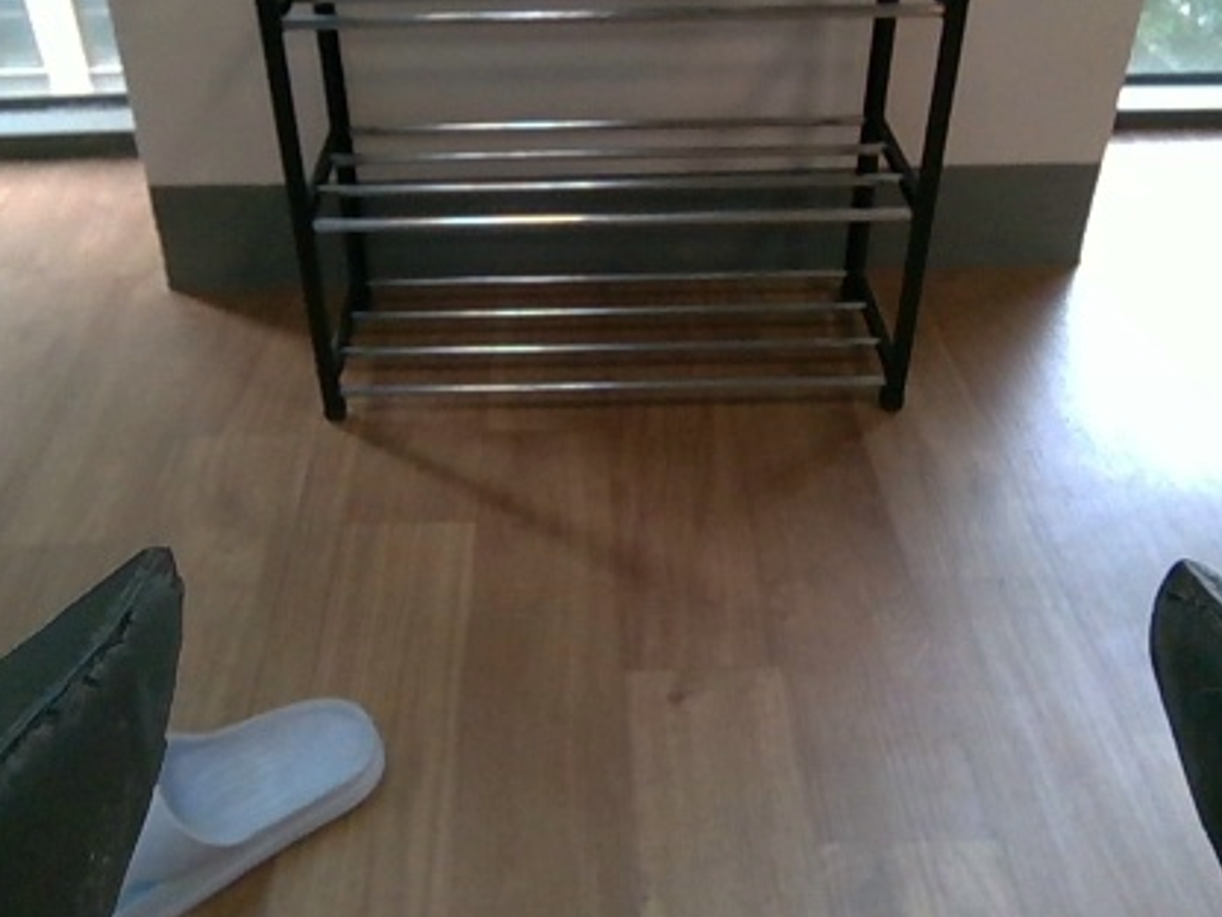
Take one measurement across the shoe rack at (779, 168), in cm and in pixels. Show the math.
Real span ≈ 50.4 cm
Edges: (260, 27), (968, 11)
Apparent span = sqrt((968 - 260)^2 + (27 - 11)^2) = 708 px
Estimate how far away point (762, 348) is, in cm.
102.8
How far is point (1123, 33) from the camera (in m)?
1.055
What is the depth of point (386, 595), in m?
0.816
